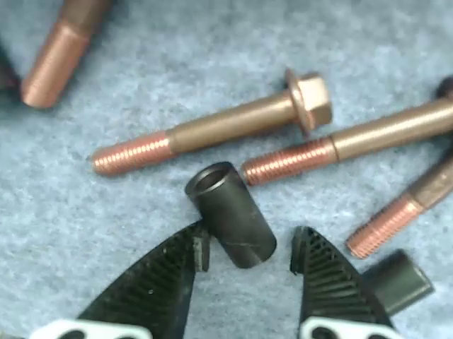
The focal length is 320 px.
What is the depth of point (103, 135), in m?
0.10
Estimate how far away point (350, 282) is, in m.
0.09
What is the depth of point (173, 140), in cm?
9.5
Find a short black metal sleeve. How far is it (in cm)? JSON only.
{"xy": [217, 191], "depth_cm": 9.5}
